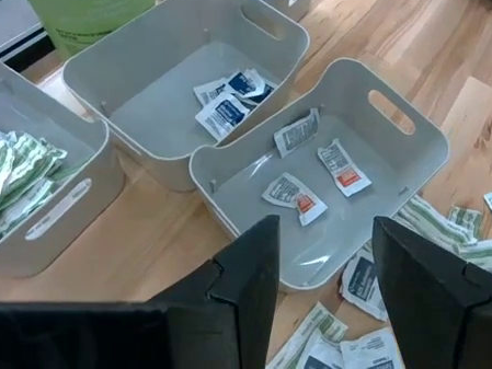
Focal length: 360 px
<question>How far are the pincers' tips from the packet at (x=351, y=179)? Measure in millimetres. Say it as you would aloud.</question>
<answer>two hundred fifty-nine millimetres</answer>
